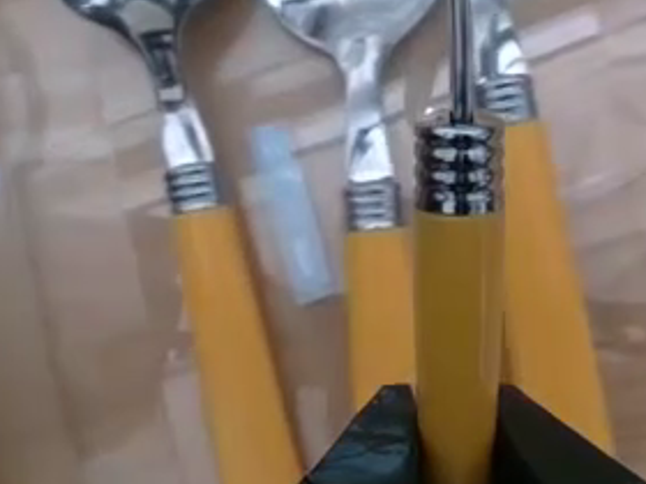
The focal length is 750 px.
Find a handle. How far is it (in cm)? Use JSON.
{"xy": [257, 457], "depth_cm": 16.4}
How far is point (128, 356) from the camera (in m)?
0.173
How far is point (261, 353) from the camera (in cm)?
16.6
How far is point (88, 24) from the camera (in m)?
0.168
